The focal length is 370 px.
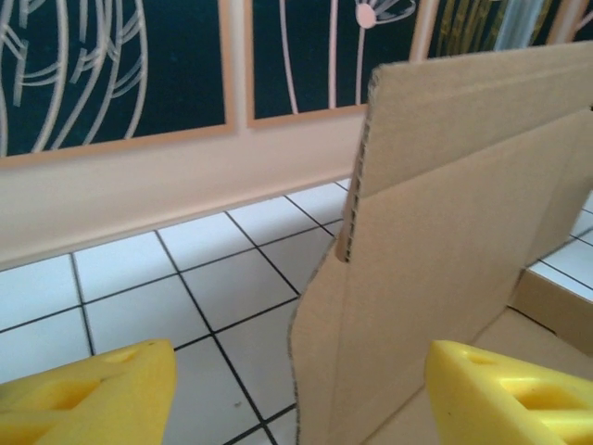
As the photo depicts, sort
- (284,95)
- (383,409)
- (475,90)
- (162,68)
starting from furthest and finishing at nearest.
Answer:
(284,95)
(162,68)
(383,409)
(475,90)

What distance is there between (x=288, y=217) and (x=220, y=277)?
15.2 centimetres

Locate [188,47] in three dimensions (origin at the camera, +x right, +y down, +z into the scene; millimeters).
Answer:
(-128, -214, 440)

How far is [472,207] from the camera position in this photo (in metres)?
0.190

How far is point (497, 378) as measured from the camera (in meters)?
0.071

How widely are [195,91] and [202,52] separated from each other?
0.047 metres

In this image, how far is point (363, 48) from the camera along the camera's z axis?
577 mm

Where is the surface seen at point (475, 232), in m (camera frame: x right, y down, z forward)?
(0.105, 0.004, 0.212)

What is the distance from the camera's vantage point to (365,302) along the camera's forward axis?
15.8cm

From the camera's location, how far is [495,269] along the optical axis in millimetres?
281

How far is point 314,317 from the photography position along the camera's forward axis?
13.6 centimetres

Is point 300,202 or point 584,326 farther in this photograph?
point 300,202

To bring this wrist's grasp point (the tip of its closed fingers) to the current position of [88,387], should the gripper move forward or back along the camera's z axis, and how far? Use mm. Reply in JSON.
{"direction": "back", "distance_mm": 23}

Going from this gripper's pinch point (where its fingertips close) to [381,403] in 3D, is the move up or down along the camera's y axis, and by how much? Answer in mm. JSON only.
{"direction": "down", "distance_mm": 89}

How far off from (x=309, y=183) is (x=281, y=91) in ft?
0.546

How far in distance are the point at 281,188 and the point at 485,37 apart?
517 millimetres

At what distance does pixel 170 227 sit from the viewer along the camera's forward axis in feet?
1.610

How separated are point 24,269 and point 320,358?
0.405m

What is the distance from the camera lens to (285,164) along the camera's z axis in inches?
23.69

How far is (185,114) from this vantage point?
18.76 inches

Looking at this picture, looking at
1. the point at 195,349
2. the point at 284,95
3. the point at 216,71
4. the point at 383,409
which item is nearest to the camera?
the point at 383,409

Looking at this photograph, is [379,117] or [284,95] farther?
[284,95]

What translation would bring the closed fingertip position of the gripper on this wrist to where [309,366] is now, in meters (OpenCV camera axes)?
(0.005, 0.024, 0.057)

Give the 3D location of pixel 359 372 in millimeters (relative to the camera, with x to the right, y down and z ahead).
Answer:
(34, 78, 193)

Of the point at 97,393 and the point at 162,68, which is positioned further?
the point at 162,68

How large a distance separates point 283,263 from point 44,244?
0.302m

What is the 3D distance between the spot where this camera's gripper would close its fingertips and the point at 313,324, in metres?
0.045
